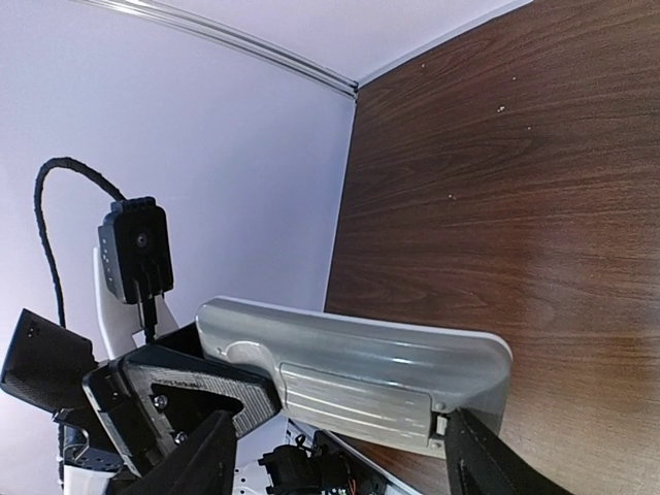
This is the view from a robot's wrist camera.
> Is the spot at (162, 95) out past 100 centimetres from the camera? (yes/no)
No
